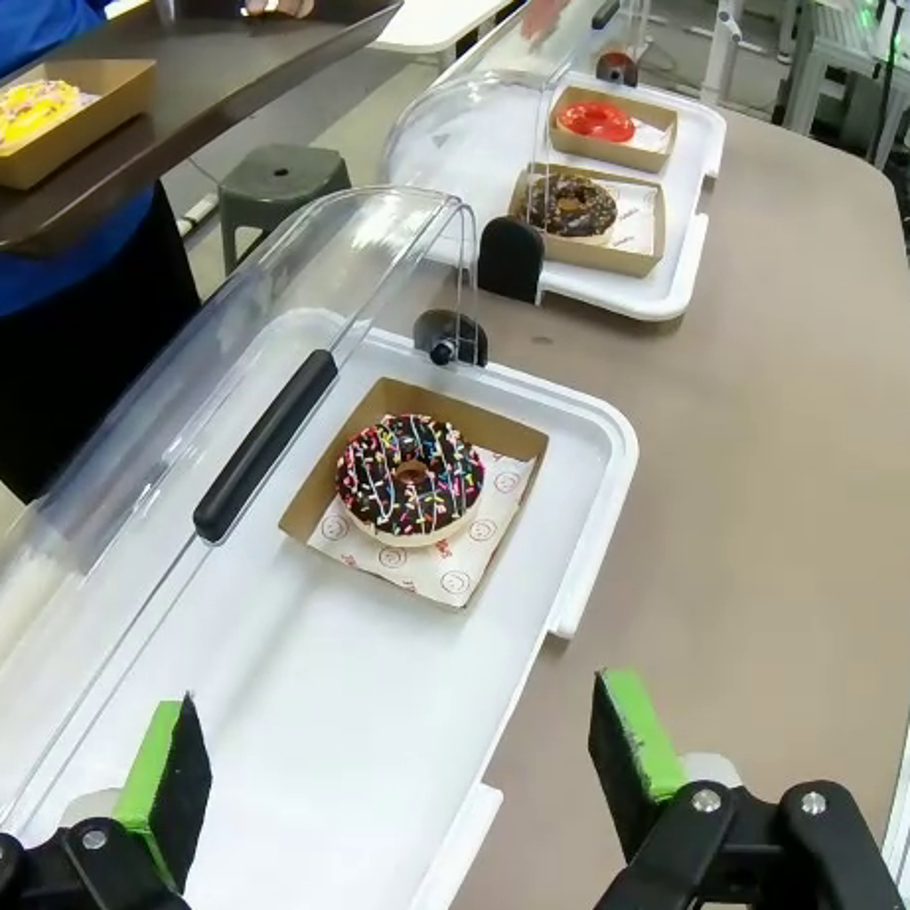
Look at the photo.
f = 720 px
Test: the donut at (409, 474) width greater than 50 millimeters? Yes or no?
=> Yes.
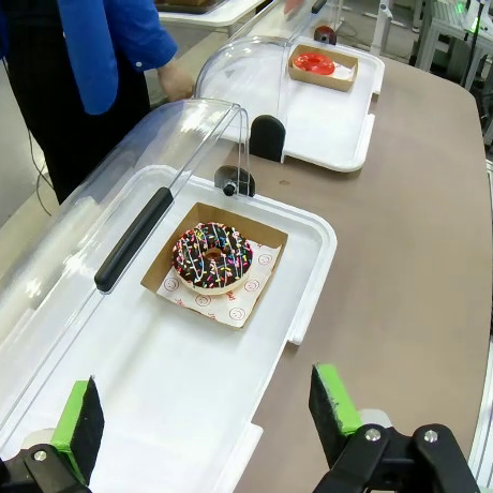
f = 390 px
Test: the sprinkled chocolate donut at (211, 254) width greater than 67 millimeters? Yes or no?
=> Yes.
